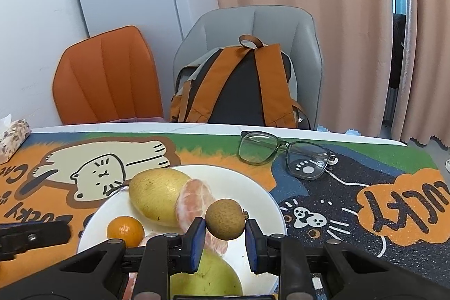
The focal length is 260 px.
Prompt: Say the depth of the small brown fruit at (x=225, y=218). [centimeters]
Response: 13.1 centimeters

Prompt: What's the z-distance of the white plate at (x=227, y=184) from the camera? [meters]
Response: 0.277 meters

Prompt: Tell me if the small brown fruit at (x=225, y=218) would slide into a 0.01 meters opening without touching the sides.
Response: no

